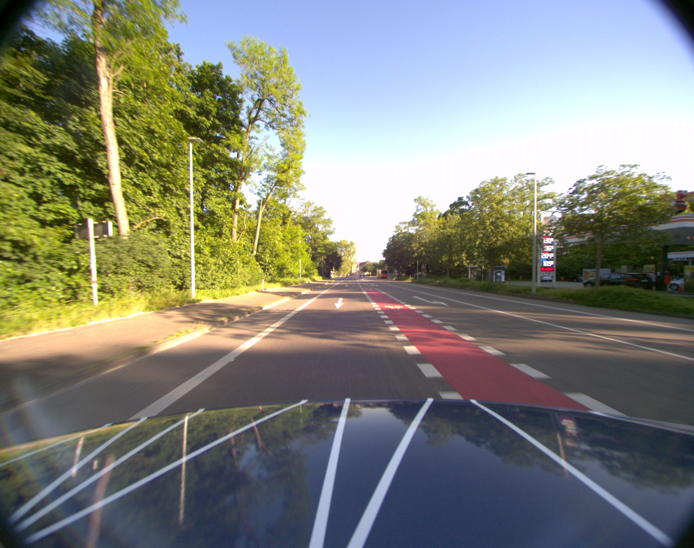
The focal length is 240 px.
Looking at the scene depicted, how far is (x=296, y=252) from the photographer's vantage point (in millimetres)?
41349

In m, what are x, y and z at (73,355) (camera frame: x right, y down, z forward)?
(-5.67, 1.62, 5.03)

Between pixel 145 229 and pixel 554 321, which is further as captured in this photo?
pixel 145 229

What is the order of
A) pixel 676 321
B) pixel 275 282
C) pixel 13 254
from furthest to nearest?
pixel 275 282, pixel 676 321, pixel 13 254

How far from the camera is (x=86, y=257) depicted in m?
8.79

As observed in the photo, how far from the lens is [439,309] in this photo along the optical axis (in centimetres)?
1109

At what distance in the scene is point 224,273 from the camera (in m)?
16.7

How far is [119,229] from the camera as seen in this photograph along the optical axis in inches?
416

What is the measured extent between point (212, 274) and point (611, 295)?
71.9ft

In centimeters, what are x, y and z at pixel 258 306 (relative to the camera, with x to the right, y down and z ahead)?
(-467, 154, 1262)

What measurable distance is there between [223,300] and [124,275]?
506cm

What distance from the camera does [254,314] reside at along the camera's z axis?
35.3 feet

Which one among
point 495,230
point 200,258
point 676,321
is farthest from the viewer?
point 495,230

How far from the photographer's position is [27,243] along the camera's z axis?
686 cm

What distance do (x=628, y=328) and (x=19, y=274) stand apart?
18.4 meters

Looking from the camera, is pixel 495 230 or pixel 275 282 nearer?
pixel 495 230

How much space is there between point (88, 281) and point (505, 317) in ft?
50.0

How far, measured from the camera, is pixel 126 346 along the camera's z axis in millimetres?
5674

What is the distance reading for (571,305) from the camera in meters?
13.3

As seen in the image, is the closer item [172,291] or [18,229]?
[18,229]

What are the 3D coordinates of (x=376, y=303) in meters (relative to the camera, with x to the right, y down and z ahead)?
(1.56, 1.49, 13.79)

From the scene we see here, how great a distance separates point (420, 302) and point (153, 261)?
13122mm

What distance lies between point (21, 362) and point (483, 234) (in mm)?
27951
